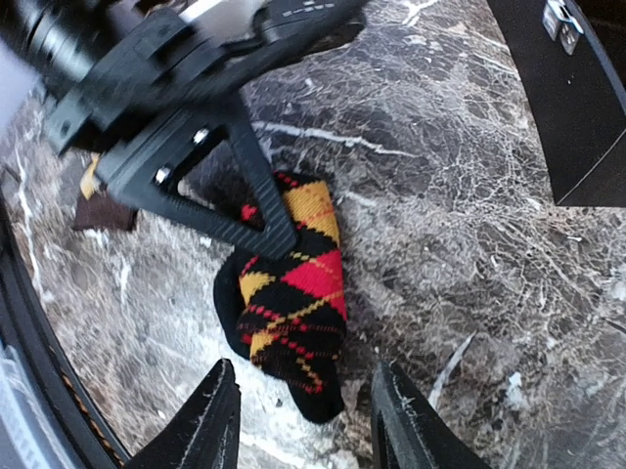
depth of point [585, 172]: 11 cm
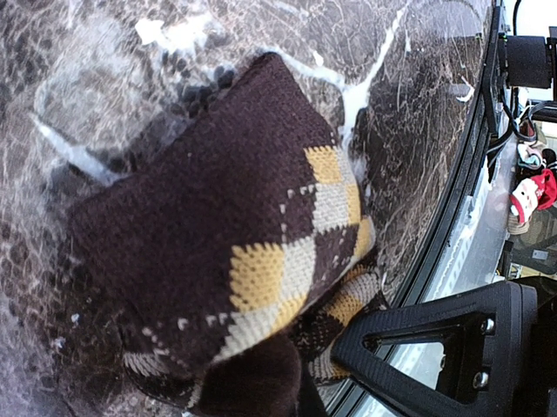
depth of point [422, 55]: 13 cm
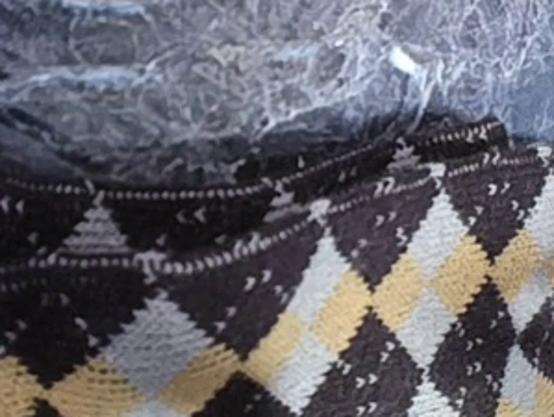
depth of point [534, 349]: 14 cm
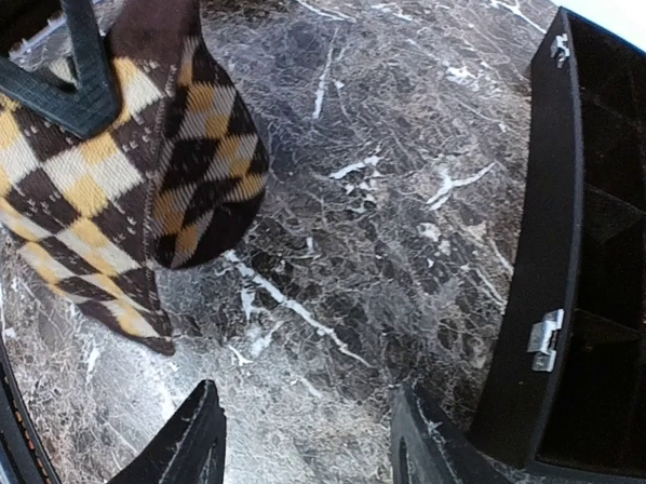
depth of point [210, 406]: 8 cm
